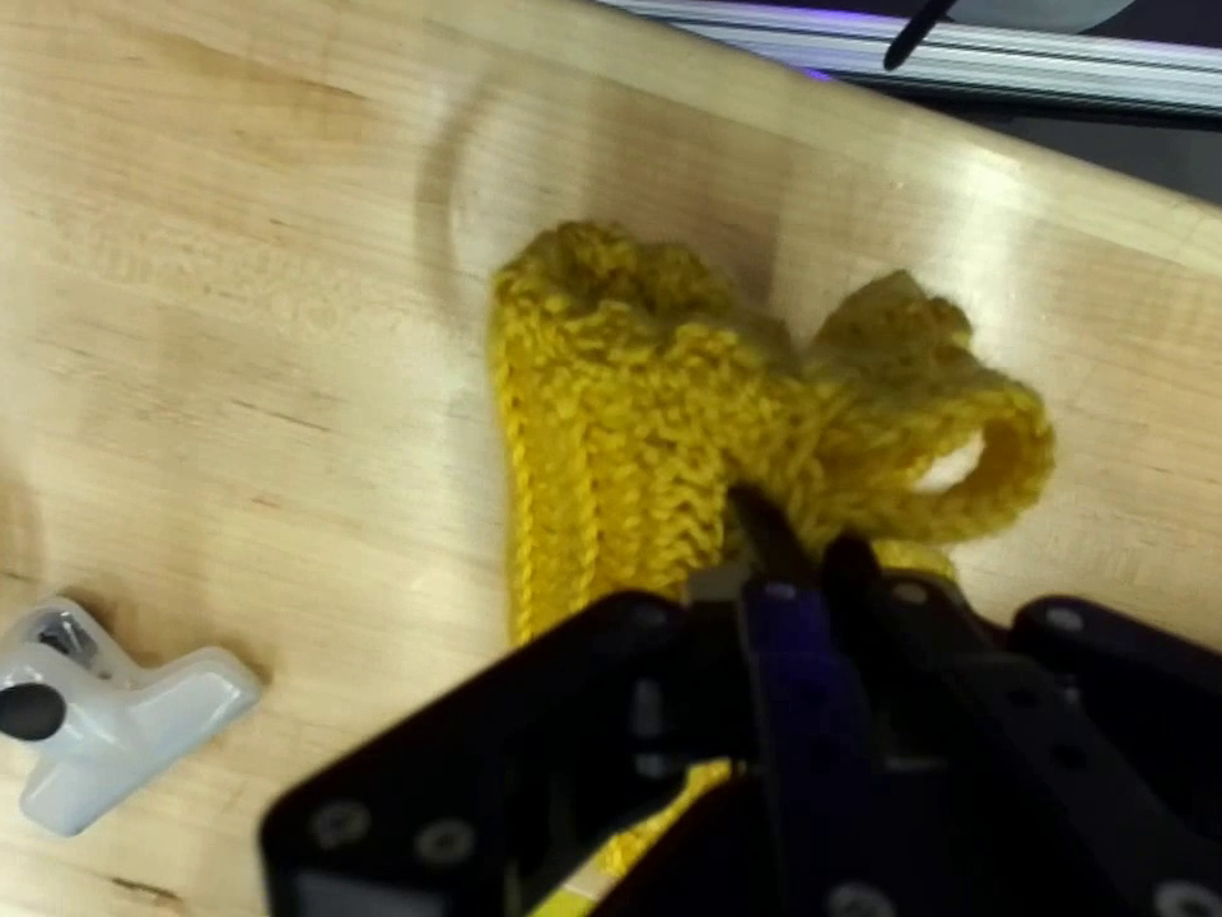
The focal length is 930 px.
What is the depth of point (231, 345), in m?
0.301
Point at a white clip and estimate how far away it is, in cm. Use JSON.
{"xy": [122, 727], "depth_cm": 30.3}
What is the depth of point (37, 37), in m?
0.281
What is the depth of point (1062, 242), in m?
0.292
